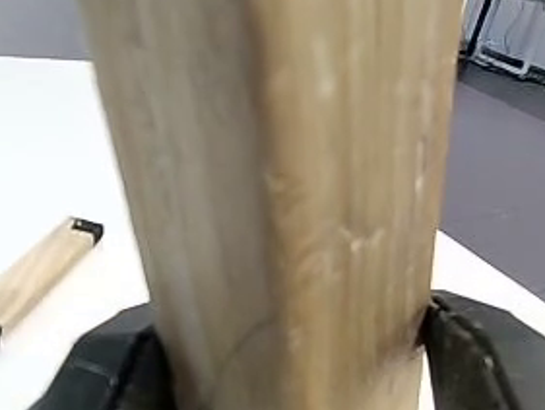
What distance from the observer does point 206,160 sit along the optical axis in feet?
0.191

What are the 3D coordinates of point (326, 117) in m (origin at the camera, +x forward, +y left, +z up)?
(0.057, -0.005, 0.008)

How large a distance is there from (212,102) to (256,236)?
13mm

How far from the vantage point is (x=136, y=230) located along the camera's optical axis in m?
0.067

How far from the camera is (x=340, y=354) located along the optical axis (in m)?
0.068

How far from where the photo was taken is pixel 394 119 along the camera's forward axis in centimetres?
6.5

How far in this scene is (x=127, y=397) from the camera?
66 mm

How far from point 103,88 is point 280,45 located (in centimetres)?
2.0

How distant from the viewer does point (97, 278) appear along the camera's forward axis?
0.359 metres

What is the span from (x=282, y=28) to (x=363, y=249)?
0.027 metres

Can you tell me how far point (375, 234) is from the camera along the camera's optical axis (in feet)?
0.221

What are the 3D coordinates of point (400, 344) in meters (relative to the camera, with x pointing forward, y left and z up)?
(0.081, -0.018, -0.020)

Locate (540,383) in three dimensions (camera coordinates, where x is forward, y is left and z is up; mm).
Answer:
(63, -30, -20)

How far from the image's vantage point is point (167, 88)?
5.7cm

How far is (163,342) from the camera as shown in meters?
0.074
